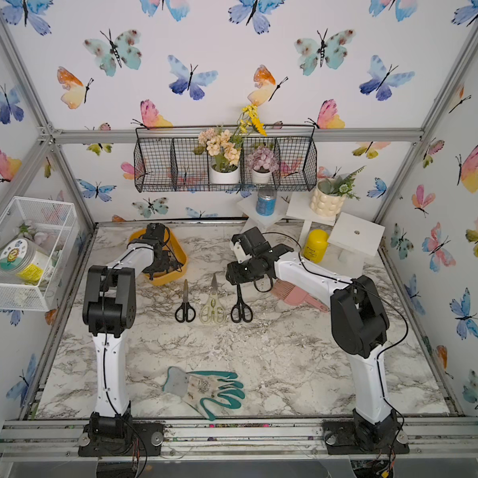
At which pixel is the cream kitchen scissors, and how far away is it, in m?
(213, 309), 0.983 m
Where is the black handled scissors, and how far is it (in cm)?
(186, 311), 98.3 cm
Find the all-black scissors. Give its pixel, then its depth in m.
(239, 312), 0.983 m
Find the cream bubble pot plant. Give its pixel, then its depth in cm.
(327, 201), 89.1 cm
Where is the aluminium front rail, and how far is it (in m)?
(18, 439), 0.765 m
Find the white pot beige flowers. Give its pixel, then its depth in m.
(225, 147), 0.821 m
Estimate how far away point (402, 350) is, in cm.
90.5
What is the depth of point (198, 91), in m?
0.885
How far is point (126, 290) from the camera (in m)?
0.605
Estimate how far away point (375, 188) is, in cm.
114.7
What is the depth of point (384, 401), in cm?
62.4
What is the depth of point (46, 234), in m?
0.776
